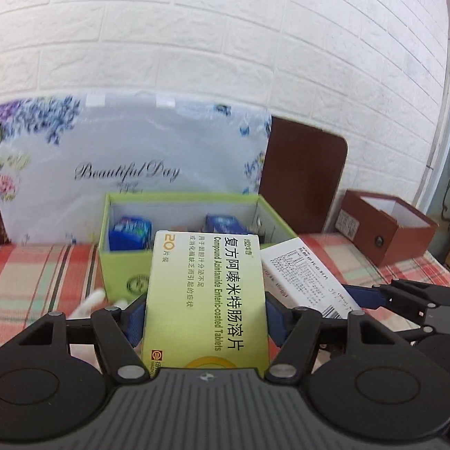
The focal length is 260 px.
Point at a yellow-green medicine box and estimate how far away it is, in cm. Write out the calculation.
Location: (205, 319)
Edge pixels: (146, 303), (264, 302)
Size in the image = sqrt((264 - 146)^2 + (303 - 302)^2) = 118 px
True size: about 6.0 cm
Depth = focal length * true size / size in the image = 260 * 6.0 / 118 = 13.2 cm
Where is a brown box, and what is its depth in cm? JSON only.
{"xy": [383, 227], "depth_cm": 46.5}
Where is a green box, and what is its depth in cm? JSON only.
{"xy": [126, 271], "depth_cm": 30.2}
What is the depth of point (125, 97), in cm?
33.9
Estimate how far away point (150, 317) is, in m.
0.121
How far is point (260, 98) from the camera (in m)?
0.410
